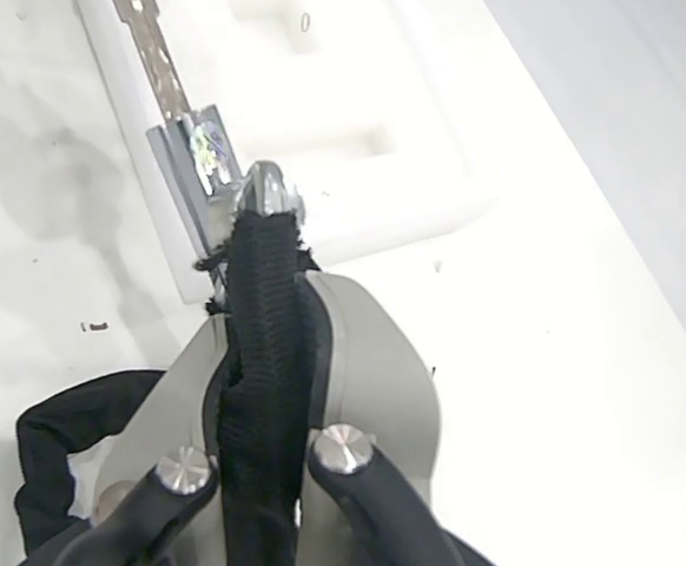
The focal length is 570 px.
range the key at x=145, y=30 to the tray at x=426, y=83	251 mm
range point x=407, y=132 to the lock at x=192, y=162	237 mm
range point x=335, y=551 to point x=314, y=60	303 mm
